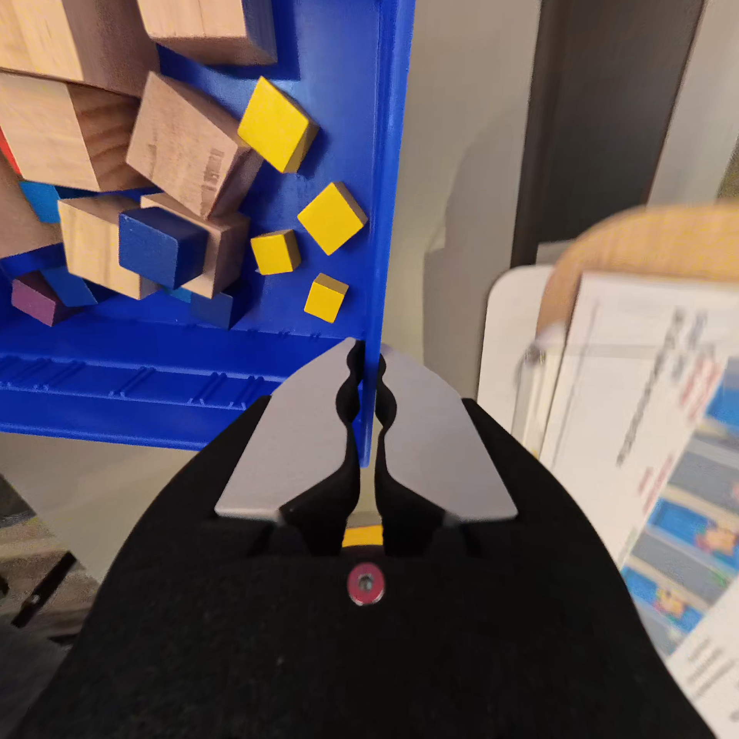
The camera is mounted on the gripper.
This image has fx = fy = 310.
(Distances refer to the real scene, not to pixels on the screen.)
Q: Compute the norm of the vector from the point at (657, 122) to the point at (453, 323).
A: 22.0 cm
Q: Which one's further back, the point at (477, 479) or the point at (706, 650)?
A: The point at (706, 650)
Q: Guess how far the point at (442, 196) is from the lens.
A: 26.0 cm
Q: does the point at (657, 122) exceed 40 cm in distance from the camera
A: No
